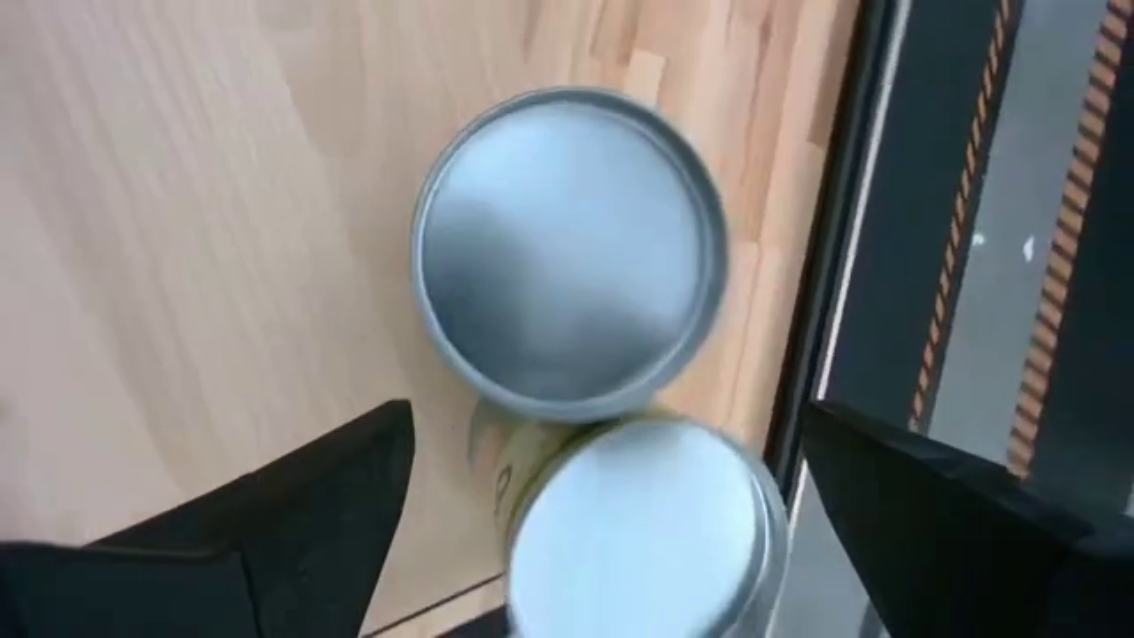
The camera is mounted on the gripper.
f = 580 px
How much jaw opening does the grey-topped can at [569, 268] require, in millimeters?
69 millimeters.
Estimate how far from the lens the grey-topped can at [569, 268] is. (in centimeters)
12.2 centimeters.
